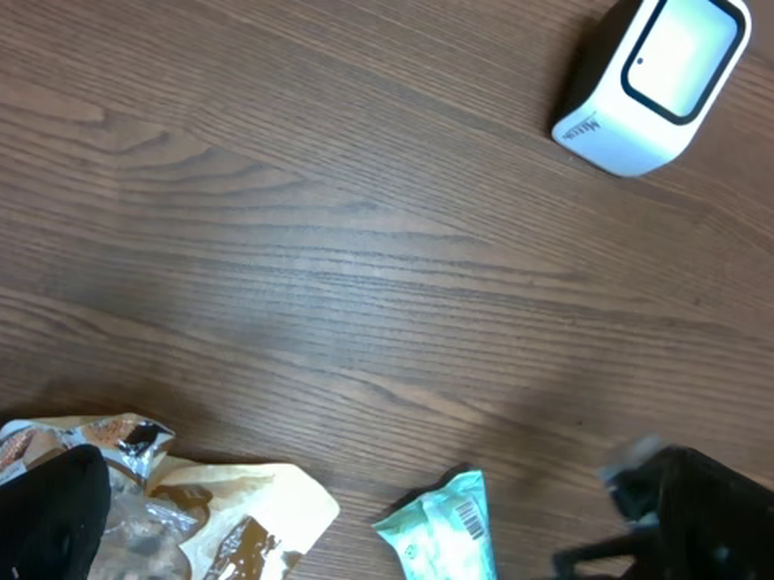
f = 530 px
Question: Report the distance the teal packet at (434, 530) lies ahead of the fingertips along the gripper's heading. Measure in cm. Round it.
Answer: 19 centimeters

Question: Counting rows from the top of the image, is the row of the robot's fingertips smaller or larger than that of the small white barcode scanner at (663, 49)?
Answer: larger

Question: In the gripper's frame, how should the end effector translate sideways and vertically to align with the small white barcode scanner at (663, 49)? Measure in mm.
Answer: 199 millimeters to the right and 65 millimeters up

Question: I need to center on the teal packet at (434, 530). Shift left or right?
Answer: right

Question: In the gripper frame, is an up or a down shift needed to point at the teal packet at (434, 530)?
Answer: down

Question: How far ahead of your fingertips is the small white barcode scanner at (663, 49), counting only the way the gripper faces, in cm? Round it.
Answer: 33 centimeters

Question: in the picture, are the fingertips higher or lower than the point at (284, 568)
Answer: higher

